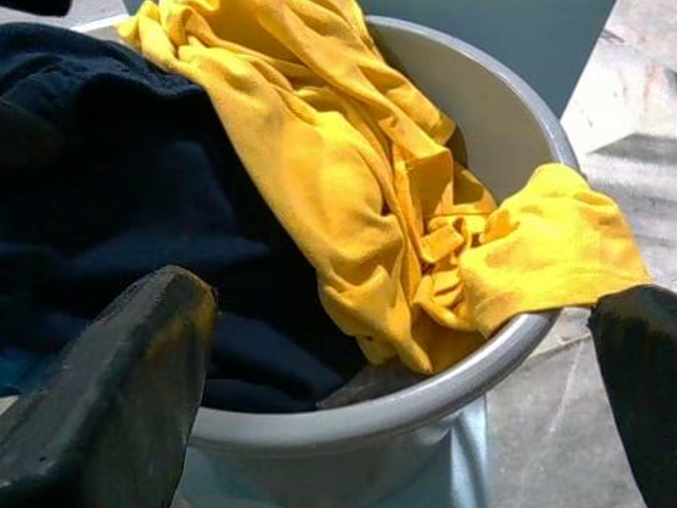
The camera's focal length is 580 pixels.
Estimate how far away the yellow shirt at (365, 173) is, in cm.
30.8
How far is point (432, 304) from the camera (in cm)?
33.4
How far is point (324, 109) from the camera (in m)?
0.350
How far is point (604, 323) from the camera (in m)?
0.100
